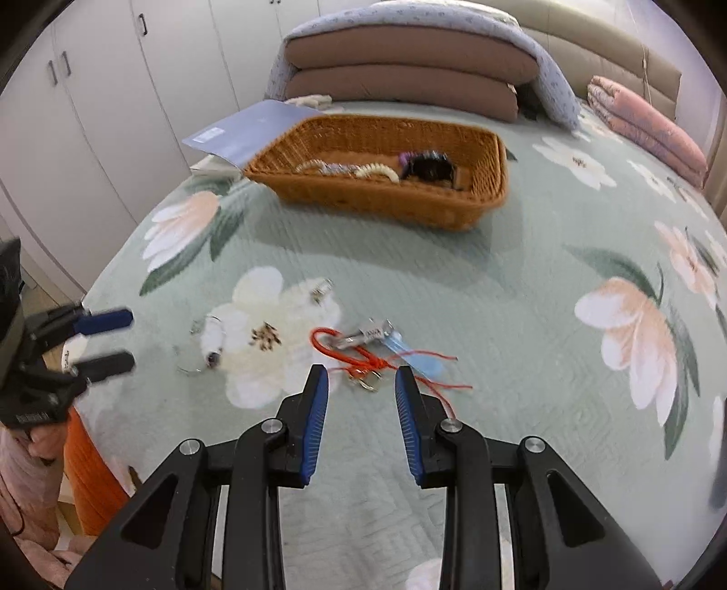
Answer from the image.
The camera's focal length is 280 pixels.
Prompt: What's farther from the viewpoint: the blue-grey booklet at [245, 131] or the small silver clip at [319, 288]?
[a] the small silver clip [b] the blue-grey booklet
Response: [b] the blue-grey booklet

Prompt: Estimate the camera's range to the point at [413, 269].
[a] 7 centimeters [b] 13 centimeters [c] 25 centimeters [d] 49 centimeters
Response: [c] 25 centimeters

Prompt: Distance from the silver clasp at [374, 331] to the blue-grey booklet at [245, 131]?
[a] 5 centimeters [b] 47 centimeters [c] 21 centimeters [d] 10 centimeters
Response: [b] 47 centimeters

